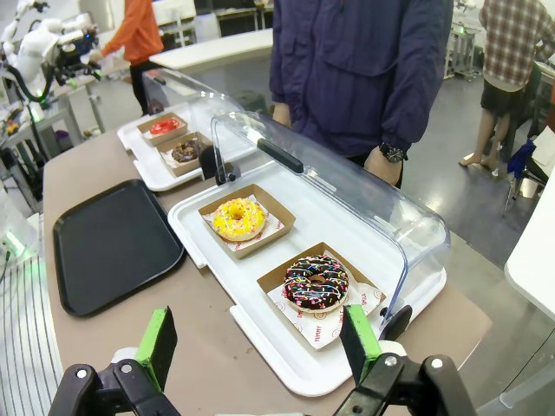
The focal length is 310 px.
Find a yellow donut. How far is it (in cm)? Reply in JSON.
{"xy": [239, 218], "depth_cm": 56.0}
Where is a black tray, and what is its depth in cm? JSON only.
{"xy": [116, 243], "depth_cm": 57.7}
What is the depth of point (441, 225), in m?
0.338
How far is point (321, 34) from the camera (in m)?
0.633
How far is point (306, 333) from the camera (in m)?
0.407
